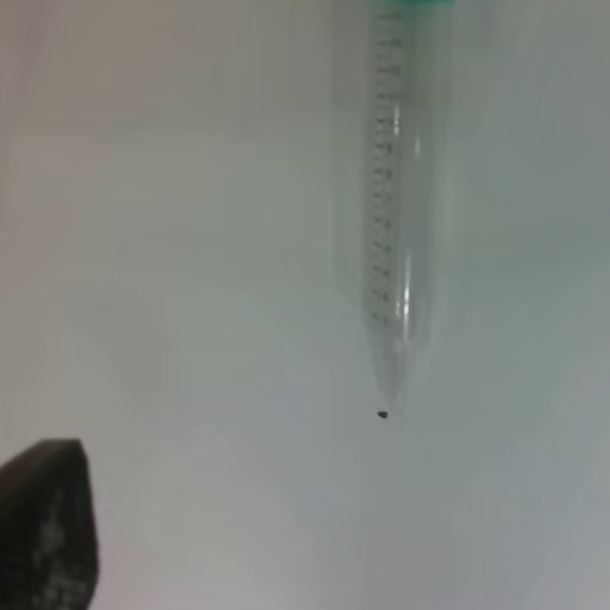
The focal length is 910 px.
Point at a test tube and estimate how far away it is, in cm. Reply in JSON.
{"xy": [404, 179], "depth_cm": 24.0}
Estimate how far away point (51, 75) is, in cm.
23.3
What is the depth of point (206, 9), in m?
0.23
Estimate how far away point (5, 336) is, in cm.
24.7
